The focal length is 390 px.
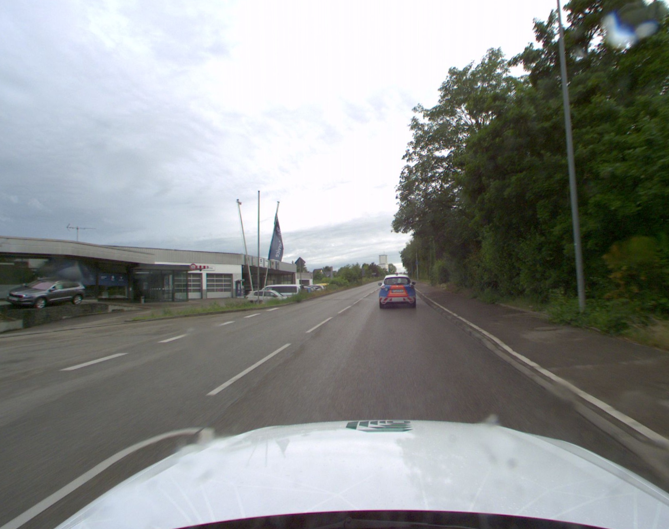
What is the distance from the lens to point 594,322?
26.9ft

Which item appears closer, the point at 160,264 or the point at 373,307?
the point at 373,307

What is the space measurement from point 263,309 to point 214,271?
30969 mm

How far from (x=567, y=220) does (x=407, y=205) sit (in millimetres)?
15462

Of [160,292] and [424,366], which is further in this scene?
[160,292]

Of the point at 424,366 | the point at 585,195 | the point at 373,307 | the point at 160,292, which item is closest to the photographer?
the point at 424,366

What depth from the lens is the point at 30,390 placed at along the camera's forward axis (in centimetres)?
614

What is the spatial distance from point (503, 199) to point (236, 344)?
371 inches

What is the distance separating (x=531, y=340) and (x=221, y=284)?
151 feet

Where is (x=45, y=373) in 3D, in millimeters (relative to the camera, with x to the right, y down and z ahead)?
(-4878, 1848, 7222)

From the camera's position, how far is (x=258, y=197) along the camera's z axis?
2481 centimetres

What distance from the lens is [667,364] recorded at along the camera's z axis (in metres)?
5.11

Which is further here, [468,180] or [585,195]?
[468,180]

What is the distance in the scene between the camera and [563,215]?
34.2ft

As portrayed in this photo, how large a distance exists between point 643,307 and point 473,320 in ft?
14.4

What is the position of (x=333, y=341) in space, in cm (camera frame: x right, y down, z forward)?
(1, 176, 907)

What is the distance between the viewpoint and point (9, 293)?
93.5 feet

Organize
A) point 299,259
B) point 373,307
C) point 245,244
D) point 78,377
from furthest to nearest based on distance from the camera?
1. point 299,259
2. point 245,244
3. point 373,307
4. point 78,377

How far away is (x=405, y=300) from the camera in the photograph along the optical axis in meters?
17.0

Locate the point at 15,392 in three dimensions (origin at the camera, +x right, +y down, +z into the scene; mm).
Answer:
(-4502, 1803, 6071)

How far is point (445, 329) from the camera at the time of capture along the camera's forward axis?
10459mm

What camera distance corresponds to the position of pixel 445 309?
15139 millimetres

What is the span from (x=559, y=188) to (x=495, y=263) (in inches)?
207
